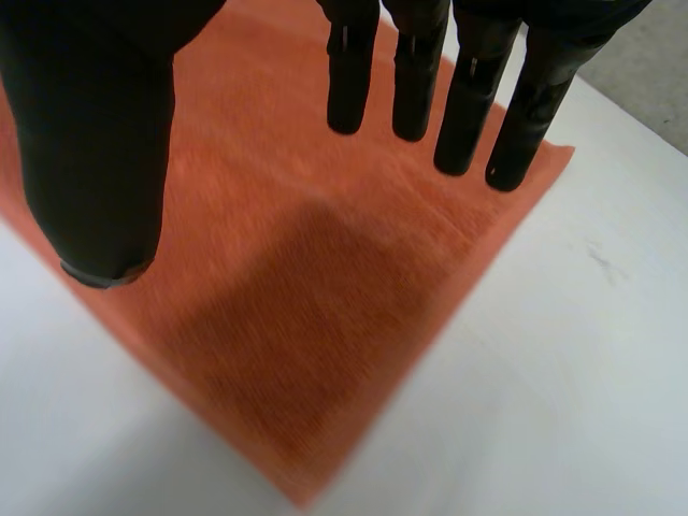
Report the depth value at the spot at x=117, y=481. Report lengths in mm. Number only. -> 158
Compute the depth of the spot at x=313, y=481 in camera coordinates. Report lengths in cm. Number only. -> 17.4
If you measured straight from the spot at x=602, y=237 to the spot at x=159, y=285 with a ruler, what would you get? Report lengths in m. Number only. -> 0.338
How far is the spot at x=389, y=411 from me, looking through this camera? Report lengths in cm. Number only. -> 19.8
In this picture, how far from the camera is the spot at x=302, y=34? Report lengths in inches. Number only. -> 15.2
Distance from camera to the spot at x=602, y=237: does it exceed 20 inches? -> No.
